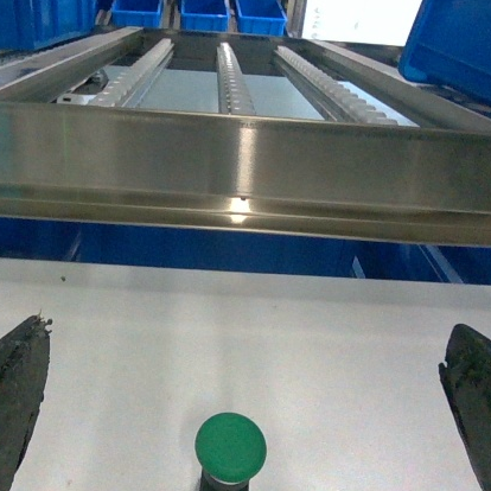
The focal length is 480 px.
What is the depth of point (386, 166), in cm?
37.5
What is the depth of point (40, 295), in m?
0.438
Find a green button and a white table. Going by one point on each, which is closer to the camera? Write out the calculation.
Green button: at (229, 446), depth ≈ 24.9 cm
White table: at (171, 324), depth ≈ 41.9 cm
Compare the depths: 24.9 < 41.9
Closer: green button
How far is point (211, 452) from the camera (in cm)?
24.7
